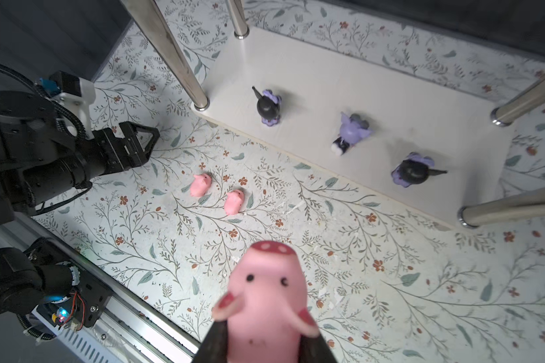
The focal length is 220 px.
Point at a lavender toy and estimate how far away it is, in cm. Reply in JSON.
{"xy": [413, 171], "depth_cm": 29.4}
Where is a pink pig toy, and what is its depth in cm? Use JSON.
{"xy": [202, 182], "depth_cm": 42.2}
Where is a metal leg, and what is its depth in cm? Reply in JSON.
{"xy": [153, 33], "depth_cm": 27.4}
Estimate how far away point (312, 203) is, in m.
0.412
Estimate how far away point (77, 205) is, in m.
0.477
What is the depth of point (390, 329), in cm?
35.1
